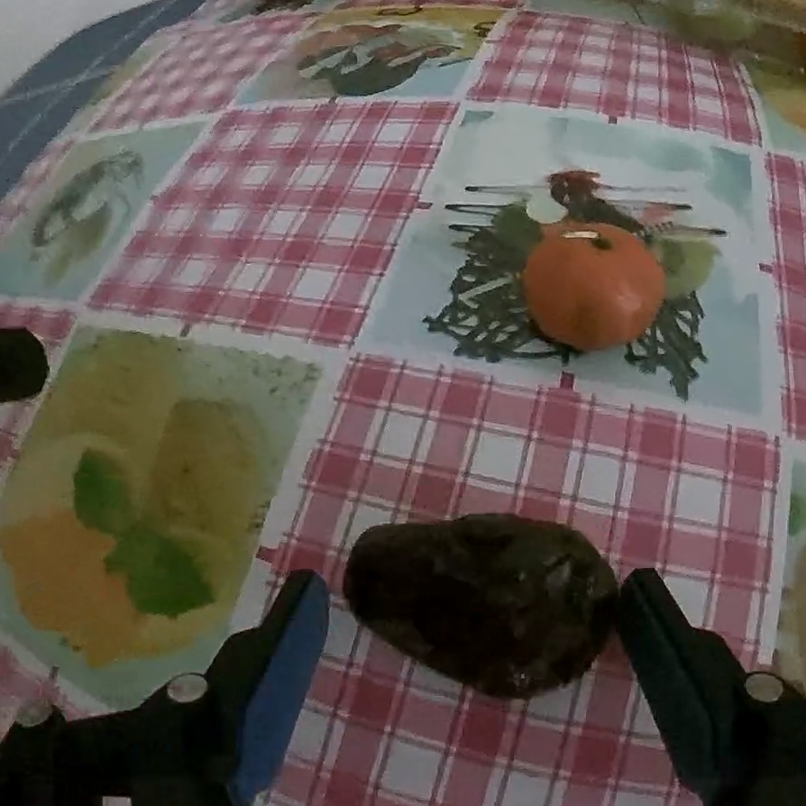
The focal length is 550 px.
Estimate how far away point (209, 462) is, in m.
0.145
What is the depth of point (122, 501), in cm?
14.2
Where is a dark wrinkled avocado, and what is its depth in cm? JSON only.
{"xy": [498, 600], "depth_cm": 9.5}
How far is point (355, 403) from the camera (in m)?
0.149
